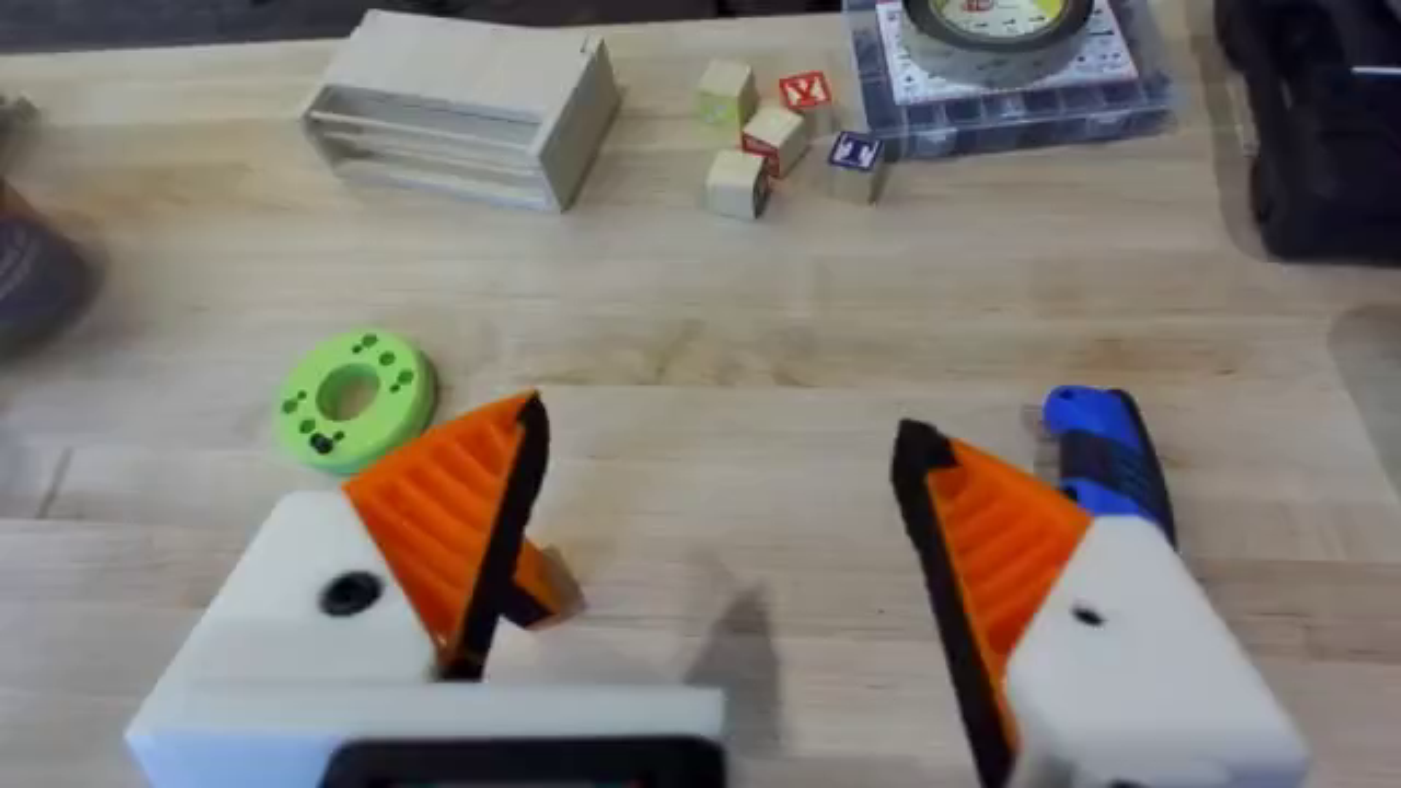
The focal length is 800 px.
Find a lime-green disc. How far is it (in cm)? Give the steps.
Pixel: (357, 397)
Opposite edges: (284, 442), (423, 356)
Apparent size = √((423 − 284)² + (442 − 356)²) = 163 px
Real size ≈ 8.9 cm
Depth = focal length × real size / apparent size = 800 × 8.9 / 163 = 43.7 cm
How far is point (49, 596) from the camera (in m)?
0.442
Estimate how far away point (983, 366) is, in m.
0.445
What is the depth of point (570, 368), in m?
0.475
